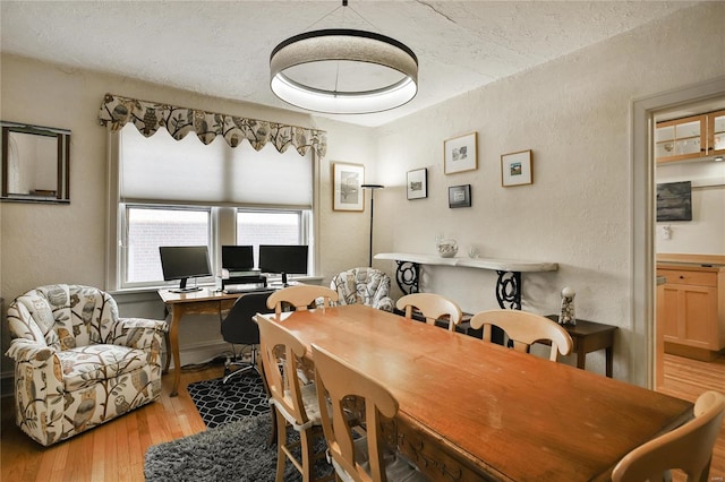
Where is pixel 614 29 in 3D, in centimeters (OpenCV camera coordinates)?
(160, -134, 246)

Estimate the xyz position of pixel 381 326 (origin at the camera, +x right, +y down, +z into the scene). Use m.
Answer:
(0.10, 0.46, 2.10)

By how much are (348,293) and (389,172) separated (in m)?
1.53

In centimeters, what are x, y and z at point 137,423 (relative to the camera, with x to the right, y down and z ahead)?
(-148, 120, 255)

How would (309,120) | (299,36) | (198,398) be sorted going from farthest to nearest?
1. (309,120)
2. (198,398)
3. (299,36)

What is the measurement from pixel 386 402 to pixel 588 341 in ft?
6.38

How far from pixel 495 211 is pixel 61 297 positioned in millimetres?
3452

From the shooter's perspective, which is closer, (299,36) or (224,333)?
(299,36)

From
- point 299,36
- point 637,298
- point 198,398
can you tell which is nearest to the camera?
point 299,36

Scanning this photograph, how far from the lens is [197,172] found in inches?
145

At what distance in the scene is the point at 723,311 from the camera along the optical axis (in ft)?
12.3

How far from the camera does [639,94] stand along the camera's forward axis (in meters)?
2.43

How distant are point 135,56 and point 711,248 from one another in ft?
18.6

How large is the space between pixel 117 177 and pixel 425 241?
114 inches

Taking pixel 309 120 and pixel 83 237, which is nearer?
pixel 83 237

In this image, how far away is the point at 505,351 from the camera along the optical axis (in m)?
1.66

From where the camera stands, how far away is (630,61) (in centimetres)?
247

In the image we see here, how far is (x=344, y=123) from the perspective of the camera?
454cm

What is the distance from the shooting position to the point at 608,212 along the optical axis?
2568 mm

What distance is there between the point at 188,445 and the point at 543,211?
9.44ft

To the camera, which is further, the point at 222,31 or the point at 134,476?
the point at 222,31

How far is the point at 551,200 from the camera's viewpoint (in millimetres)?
2914

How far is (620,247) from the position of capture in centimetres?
251
